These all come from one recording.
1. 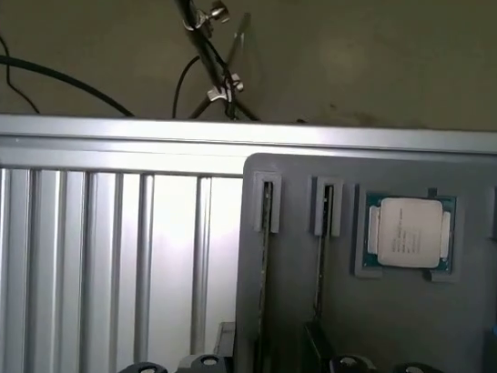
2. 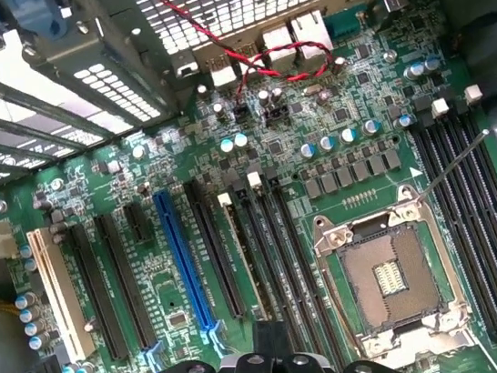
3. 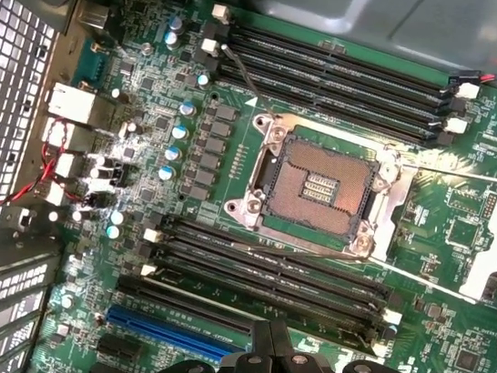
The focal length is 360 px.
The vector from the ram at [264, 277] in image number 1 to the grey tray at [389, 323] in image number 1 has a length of 9 centimetres.
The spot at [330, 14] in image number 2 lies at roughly 22 centimetres from the camera.
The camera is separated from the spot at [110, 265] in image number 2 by 22 centimetres.
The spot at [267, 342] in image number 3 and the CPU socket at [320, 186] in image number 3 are 12 centimetres apart.
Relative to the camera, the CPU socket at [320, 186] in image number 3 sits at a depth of 22 centimetres.
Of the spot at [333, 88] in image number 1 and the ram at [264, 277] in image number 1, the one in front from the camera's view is the ram at [264, 277] in image number 1.
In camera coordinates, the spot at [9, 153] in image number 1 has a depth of 25 centimetres.
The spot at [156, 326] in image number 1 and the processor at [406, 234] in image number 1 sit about 18 centimetres from each other.
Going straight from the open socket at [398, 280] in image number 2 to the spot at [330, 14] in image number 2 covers 17 centimetres.
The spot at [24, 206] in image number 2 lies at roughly 23 centimetres from the camera.
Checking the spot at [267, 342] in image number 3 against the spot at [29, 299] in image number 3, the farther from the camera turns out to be the spot at [29, 299] in image number 3.
